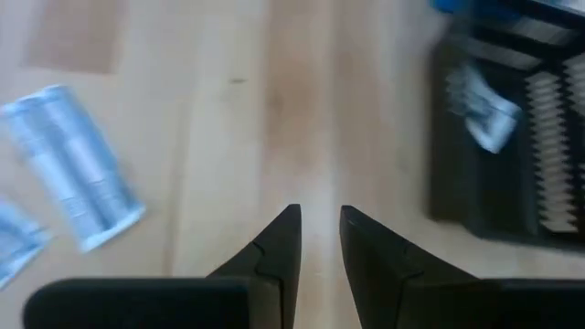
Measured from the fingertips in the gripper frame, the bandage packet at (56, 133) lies 5.4 in to the left, 0.7 in up and 2.2 in forward.
